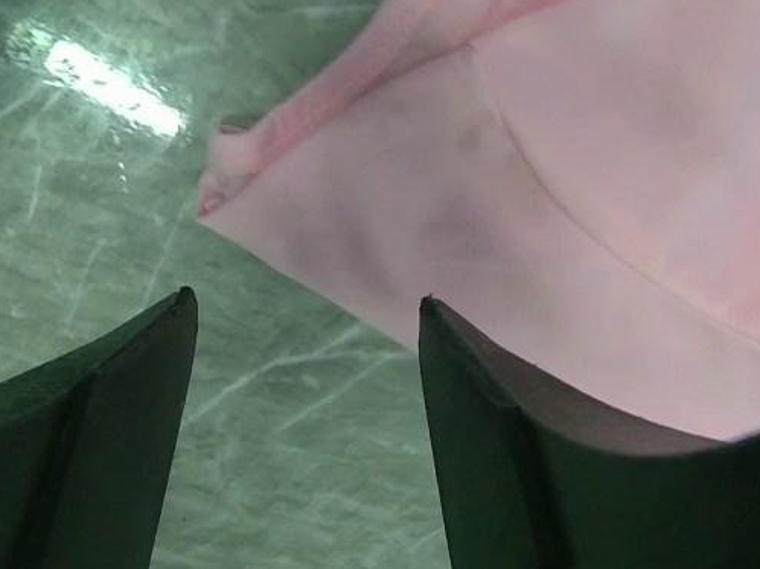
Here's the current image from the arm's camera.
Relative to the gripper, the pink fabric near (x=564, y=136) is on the right.
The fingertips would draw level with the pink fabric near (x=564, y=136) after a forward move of 7.8 cm.
